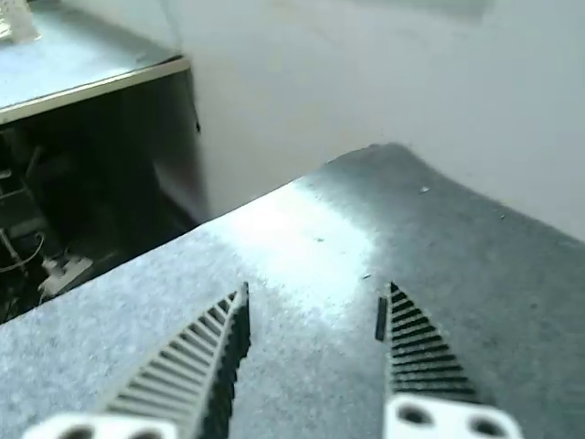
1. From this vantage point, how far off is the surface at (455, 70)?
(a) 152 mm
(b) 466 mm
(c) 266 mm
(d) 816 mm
b
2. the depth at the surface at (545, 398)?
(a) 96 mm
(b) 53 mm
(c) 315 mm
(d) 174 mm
c
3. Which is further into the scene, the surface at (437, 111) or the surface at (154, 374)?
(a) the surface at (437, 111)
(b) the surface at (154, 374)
a
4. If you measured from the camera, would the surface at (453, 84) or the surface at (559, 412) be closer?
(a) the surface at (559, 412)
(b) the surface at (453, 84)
a
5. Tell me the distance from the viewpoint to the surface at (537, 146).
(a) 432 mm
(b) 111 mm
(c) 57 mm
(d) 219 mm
a
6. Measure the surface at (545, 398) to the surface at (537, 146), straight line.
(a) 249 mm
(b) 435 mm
a
